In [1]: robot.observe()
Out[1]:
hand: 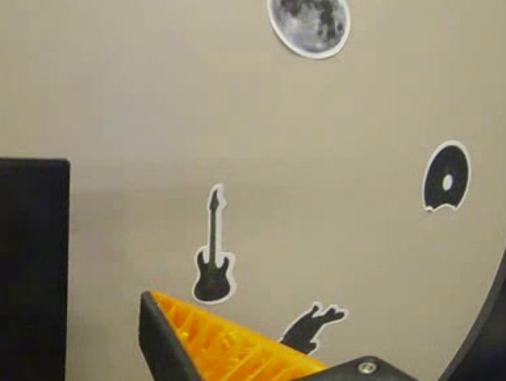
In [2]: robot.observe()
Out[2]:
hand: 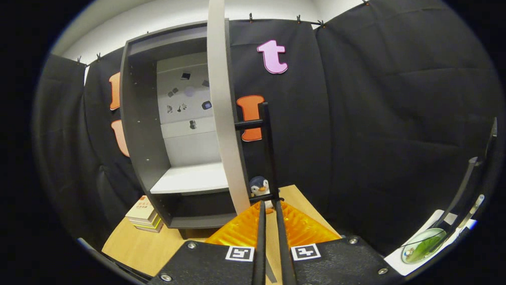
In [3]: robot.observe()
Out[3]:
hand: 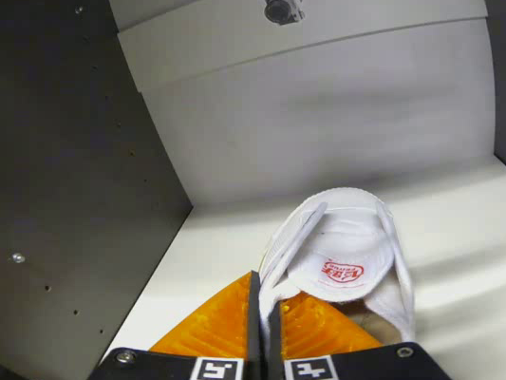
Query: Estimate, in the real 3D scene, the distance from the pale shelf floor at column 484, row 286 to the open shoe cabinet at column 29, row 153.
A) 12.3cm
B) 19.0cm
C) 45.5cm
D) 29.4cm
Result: D
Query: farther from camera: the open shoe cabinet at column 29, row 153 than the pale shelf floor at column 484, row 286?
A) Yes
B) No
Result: A
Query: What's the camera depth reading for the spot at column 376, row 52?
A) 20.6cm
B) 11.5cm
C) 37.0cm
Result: A
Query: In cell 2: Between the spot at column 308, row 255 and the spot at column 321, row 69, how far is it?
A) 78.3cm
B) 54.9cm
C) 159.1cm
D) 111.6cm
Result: D
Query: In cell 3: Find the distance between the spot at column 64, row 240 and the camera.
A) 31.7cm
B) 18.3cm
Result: B
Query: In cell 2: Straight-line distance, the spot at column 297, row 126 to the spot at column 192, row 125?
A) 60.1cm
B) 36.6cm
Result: A
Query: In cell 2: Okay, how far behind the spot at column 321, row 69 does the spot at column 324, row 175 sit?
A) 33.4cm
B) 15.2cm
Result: B
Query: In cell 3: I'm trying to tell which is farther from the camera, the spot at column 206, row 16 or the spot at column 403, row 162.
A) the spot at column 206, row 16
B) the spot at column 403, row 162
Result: B
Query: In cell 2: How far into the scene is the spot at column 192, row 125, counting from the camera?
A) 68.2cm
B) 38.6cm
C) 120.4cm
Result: A
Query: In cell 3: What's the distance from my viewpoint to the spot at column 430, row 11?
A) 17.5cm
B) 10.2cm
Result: A
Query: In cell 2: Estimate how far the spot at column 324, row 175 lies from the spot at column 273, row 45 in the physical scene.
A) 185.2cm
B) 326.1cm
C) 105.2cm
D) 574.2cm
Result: C
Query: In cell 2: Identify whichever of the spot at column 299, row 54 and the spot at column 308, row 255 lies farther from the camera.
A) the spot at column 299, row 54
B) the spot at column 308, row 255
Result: A
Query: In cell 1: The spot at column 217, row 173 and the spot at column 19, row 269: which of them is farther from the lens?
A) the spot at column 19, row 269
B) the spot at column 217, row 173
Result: B
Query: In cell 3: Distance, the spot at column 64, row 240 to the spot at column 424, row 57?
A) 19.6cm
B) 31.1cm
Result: B
